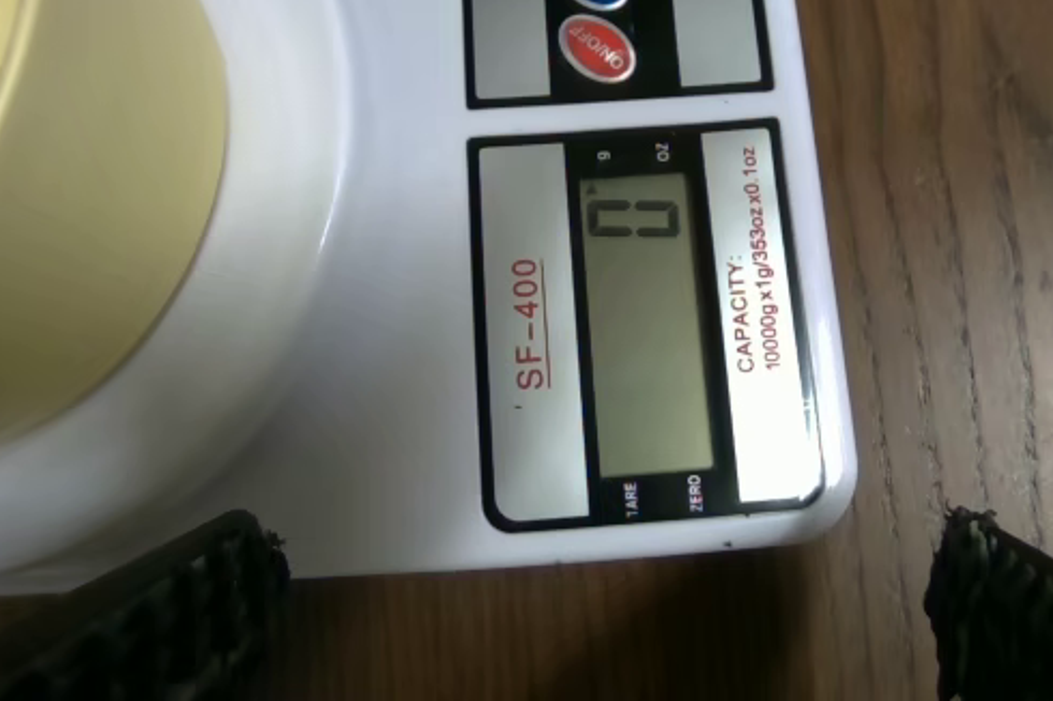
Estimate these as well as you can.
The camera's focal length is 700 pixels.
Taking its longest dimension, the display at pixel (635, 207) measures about 5.2 cm.
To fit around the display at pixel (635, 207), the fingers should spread 1.9 cm.
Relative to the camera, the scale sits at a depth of 12.0 cm.
